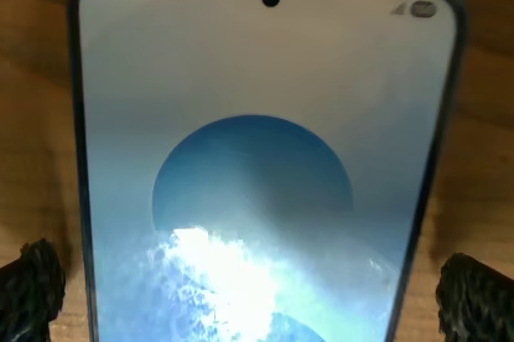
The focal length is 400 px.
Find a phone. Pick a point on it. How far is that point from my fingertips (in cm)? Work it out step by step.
Where the fingertips would meet: pixel (246, 279), depth ≈ 9.5 cm
Phone: pixel (265, 76), depth ≈ 8.2 cm
Ahead = object depth - fingertip depth = 8.2 - 9.5 = -1.3 cm
Right of the fingertips ≈ 0.4 cm
Down from the fingertips ≈ -4.6 cm
Straight-line distance = √(ahead² + right² + down²) = √((-1.3)² + 0.4² + (-4.6)²) = 4.8 cm
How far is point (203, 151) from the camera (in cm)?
8.6
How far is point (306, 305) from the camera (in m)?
0.10
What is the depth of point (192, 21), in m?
0.08
